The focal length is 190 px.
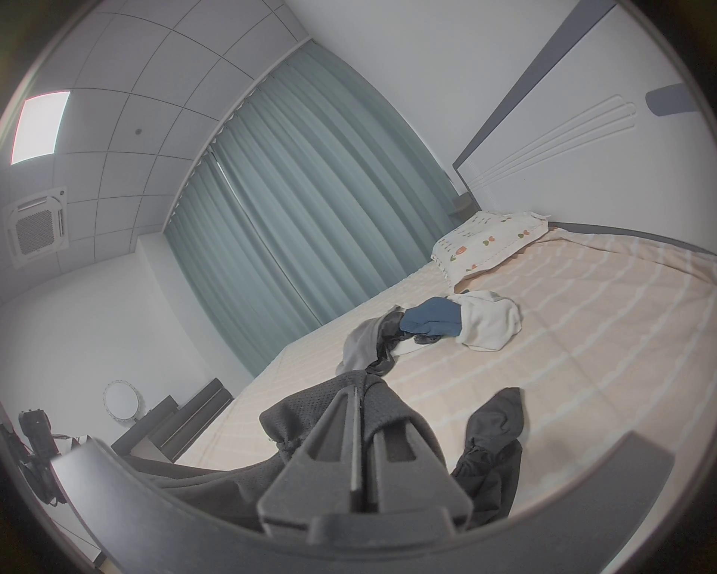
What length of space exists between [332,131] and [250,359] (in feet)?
9.510

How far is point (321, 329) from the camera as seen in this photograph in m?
1.517

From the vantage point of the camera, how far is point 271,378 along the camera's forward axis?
1.088m

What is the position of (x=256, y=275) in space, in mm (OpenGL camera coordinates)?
(-1113, 131, -1973)

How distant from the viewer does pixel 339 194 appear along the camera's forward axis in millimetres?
1536

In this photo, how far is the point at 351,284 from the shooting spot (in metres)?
1.754

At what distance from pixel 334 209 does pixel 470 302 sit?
57.64 inches

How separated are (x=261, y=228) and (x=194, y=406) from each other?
2.270 meters

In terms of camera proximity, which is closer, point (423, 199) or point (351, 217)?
point (423, 199)

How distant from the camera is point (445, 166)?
1215 mm

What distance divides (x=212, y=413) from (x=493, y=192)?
3.382m

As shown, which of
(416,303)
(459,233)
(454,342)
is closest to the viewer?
(454,342)

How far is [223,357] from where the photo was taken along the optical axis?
7.555 ft

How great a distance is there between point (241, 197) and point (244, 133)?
2.318ft

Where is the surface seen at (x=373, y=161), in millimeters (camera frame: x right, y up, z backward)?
(125, 1023, -1403)

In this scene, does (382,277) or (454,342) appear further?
(382,277)

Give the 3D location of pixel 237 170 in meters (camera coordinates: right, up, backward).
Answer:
(-1.278, 1.238, -1.659)

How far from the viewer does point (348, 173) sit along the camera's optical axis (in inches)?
57.76

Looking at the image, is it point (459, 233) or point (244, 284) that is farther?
point (244, 284)

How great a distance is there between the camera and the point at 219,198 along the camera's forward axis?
1806 mm

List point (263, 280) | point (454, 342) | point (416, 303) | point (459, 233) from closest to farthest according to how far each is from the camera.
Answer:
1. point (454, 342)
2. point (416, 303)
3. point (459, 233)
4. point (263, 280)

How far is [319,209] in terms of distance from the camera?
161.2 cm

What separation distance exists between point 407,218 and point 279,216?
1.172 m
